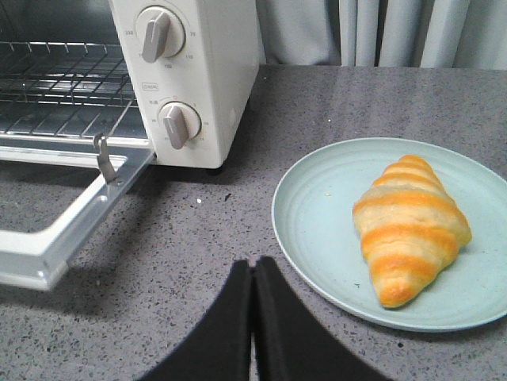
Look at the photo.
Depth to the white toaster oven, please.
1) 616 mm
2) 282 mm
2
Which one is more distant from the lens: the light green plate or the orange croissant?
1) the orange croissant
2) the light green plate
2
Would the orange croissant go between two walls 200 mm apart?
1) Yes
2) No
1
